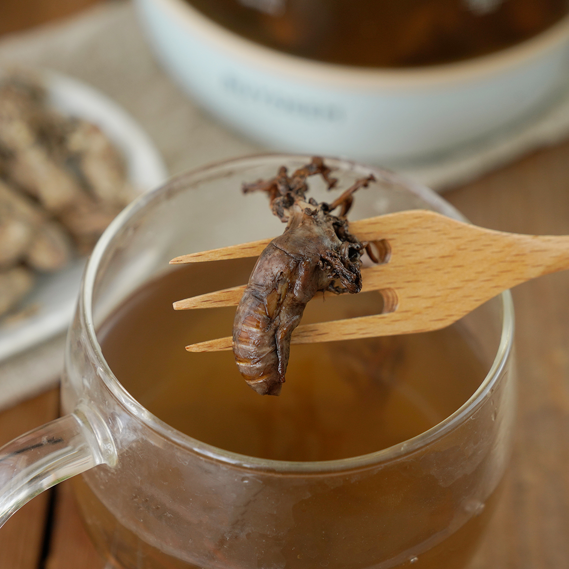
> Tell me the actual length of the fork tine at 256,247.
4.1 cm
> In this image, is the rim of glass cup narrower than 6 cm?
nope
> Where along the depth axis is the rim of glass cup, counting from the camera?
18.1 cm
